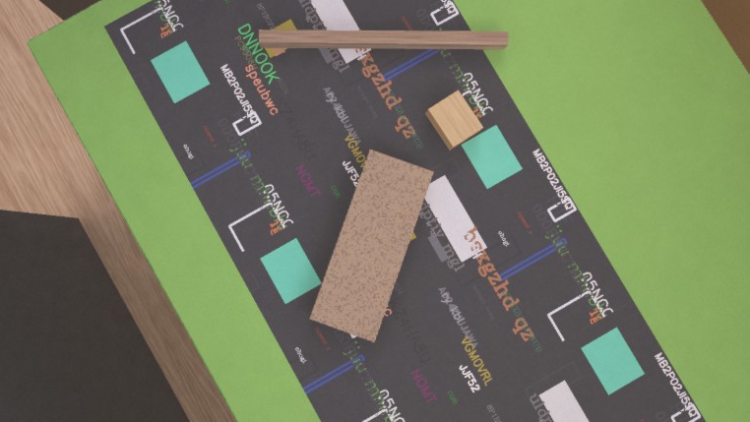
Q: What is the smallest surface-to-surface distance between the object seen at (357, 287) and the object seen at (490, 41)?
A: About 10.8 centimeters.
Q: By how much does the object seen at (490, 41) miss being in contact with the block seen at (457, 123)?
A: About 4.8 centimeters.
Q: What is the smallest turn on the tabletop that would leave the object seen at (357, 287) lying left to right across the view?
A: About 71°.
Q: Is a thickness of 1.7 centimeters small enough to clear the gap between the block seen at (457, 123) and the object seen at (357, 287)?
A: Yes.
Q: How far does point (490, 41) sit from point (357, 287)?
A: About 27.9 centimeters.
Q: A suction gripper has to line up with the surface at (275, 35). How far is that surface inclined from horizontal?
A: About 0°.
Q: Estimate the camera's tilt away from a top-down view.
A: About 4°.
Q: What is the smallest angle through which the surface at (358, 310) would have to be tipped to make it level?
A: About 0°.
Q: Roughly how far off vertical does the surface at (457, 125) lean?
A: About 90°.
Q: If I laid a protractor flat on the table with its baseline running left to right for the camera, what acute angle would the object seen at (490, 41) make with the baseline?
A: About 0°.
